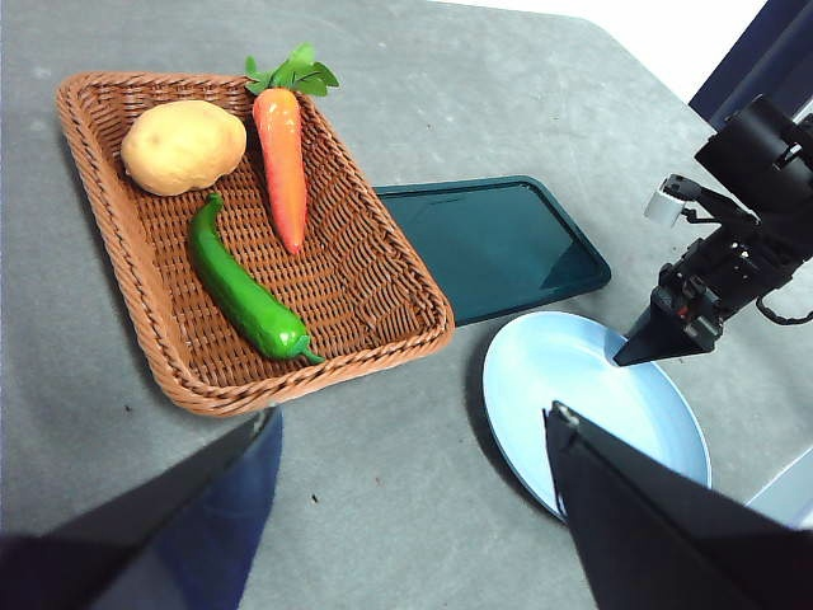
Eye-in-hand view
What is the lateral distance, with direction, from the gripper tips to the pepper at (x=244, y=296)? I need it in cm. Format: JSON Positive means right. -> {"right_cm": -11.2}
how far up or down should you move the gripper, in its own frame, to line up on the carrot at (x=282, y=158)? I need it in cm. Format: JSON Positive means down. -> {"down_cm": -2.1}
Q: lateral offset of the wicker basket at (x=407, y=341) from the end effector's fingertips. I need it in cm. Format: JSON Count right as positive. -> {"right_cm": -0.6}
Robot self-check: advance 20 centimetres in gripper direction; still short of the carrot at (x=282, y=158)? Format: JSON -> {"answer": true}
